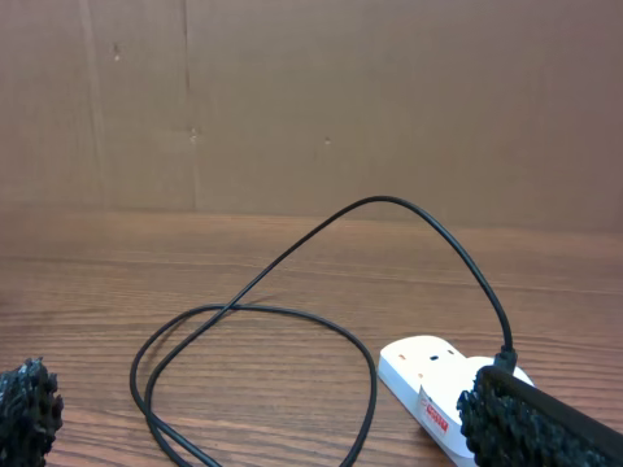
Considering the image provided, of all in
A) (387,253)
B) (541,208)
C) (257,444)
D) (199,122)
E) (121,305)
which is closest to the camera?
(257,444)

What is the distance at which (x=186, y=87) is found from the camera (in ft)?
1.84

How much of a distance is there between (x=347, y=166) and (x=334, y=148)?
3.3cm

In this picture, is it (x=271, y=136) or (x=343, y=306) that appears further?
(x=271, y=136)

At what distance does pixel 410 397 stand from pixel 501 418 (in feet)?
0.81

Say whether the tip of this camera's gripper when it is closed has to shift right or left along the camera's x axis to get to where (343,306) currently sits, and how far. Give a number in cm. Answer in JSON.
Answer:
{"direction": "right", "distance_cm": 4.1}

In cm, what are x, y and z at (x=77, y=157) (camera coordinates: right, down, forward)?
(-35.4, -11.5, 60.1)

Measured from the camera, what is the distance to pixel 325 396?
32.9 cm

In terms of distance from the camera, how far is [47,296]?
0.41 meters

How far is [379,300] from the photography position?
450 millimetres

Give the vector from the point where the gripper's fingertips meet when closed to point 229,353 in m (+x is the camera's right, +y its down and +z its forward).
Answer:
(-0.063, 0.070, 0.269)

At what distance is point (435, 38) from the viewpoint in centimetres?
53.9

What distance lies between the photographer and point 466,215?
0.64 m

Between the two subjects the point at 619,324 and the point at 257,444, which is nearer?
the point at 257,444

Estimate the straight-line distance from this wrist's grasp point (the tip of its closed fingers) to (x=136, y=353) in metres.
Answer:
0.30

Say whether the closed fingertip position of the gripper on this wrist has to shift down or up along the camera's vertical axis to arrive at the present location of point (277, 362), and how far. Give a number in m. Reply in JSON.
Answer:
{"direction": "down", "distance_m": 0.076}

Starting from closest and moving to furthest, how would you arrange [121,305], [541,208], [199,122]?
[121,305] < [199,122] < [541,208]

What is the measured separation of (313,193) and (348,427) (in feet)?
1.24

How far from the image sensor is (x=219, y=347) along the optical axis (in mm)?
369

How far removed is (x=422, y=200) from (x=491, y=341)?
27.3cm

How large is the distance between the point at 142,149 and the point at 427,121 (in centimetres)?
40.5

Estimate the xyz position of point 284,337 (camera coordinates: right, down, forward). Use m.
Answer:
(-0.025, 0.096, 0.387)

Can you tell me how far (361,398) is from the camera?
33.0 centimetres

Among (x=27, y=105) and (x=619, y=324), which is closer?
(x=619, y=324)

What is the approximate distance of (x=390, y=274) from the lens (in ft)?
1.63

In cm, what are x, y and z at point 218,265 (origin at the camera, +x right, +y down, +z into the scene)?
(-11.1, 3.8, 49.4)

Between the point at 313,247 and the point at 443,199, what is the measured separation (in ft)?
0.71
